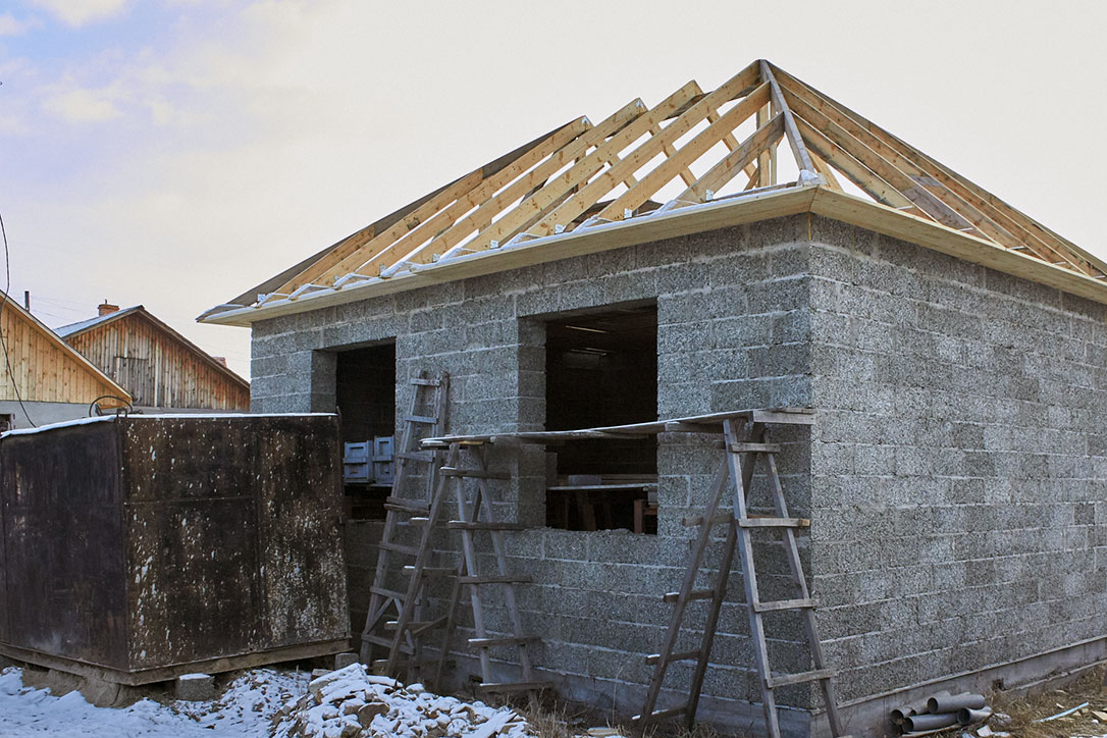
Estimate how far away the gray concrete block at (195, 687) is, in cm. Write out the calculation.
Endpoints: (175, 687), (214, 687)
True size ≈ 29.8 cm
Apparent size = 214 - 175 = 39 px
Focal length ≈ 1030 px
Depth = focal length × true size / apparent size = 1030 × 29.8 / 39 = 787.0 cm
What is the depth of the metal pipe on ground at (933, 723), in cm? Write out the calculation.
Endpoints: (901, 726), (958, 718)
True size ≈ 38.3 cm
Apparent size = √((958 - 901)² + (726 - 718)²) = 58 px
Depth = focal length × true size / apparent size = 1030 × 38.3 / 58 = 680.2 cm
